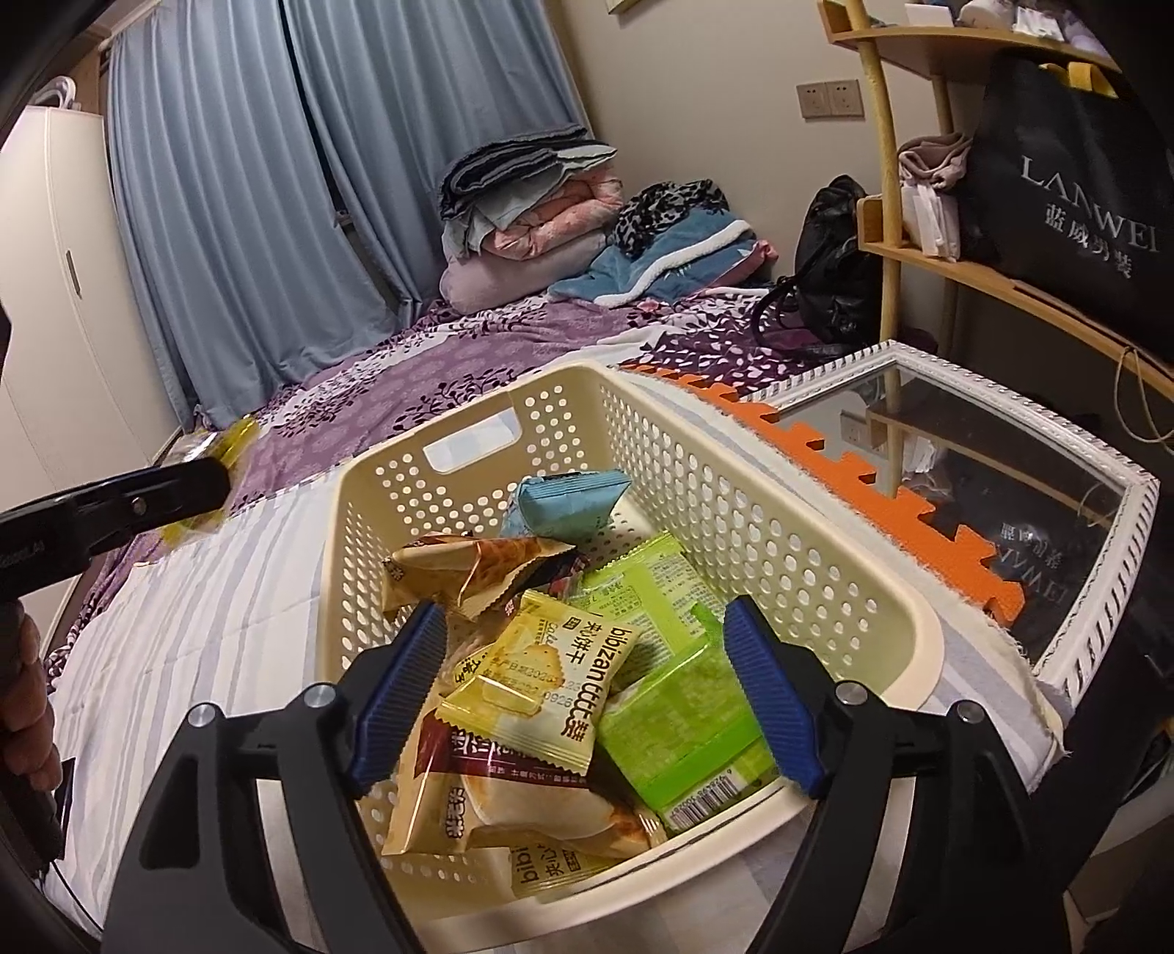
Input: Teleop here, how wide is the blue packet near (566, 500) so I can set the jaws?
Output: Probably around 3.9 cm.
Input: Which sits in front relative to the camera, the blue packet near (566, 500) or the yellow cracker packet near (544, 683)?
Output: Closer: the yellow cracker packet
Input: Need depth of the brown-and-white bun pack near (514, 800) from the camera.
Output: That's 12.0 cm.
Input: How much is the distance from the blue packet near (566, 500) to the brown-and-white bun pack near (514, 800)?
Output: Around 16.6 cm.
